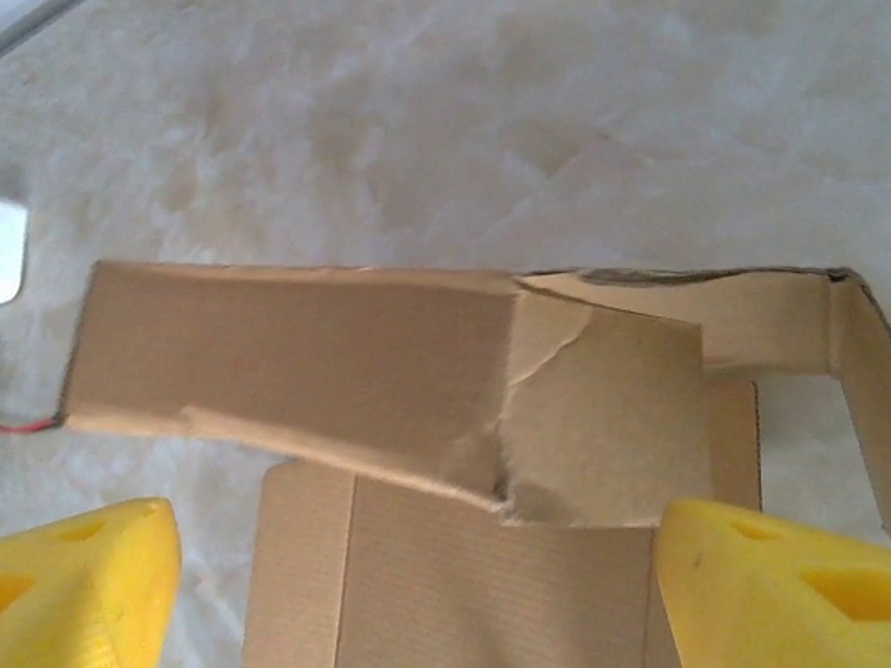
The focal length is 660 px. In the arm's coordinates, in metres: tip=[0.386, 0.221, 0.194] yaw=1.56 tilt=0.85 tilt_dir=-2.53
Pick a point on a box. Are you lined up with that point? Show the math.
Box: at (512, 422)
Where the gripper would land, going straight down: (540, 500)
Error right in the picture ≈ -0.004 m
Error up in the picture ≈ 0.016 m
Picture right, in the arm's axes = (cos(yaw), sin(yaw)) = (cos(1.56), sin(1.56)) = (0.011, 1.000)
Picture up, in the arm's axes = (-sin(yaw), cos(yaw)) = (-1.000, 0.011)
Move = error right × picture right + error up × picture up = -0.004 × (0.011, 1.000) + 0.016 × (-1.000, 0.011) = (-0.016, -0.004) m
New position = tip + move = (0.386, 0.221) + (-0.016, -0.004) = (0.370, 0.217) m
Distance to move = √((-0.016)² + (-0.004)²) = 0.016 m
Lined up (within 0.02 m)? 0.016 < 0.02, so yes
